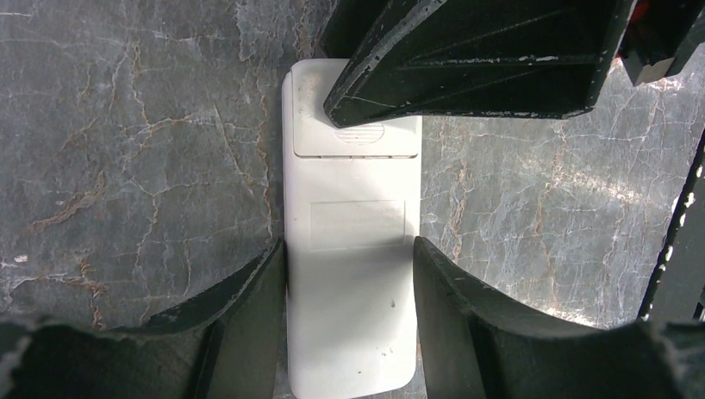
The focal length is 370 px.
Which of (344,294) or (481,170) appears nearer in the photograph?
(344,294)

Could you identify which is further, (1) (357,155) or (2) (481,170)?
(2) (481,170)

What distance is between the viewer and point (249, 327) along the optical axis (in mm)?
85

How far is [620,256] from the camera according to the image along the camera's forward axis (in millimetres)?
206

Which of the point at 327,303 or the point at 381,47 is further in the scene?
the point at 327,303

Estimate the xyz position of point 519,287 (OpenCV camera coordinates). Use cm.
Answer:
(8.6, 4.5, 19.0)

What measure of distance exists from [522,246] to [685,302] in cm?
13.0

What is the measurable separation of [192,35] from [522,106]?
0.379ft

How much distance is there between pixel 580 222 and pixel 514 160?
55 millimetres

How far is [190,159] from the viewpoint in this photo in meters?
0.14

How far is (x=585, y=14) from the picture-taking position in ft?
0.28

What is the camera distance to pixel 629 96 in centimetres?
19.1

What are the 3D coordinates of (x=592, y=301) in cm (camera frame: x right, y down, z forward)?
(13.4, 5.7, 20.5)

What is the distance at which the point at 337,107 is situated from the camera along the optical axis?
122 millimetres

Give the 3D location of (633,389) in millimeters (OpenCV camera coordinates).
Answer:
(27, 18, 35)

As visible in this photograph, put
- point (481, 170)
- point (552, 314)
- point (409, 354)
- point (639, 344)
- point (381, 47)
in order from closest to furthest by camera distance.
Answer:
point (639, 344), point (381, 47), point (409, 354), point (481, 170), point (552, 314)

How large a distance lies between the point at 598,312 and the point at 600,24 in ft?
0.60

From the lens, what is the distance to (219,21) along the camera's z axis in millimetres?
136

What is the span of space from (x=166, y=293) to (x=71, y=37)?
96mm

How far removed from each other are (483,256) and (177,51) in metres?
0.16

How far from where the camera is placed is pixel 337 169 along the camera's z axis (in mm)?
135

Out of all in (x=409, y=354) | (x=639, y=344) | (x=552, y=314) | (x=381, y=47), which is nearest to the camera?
(x=639, y=344)

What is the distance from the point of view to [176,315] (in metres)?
0.08
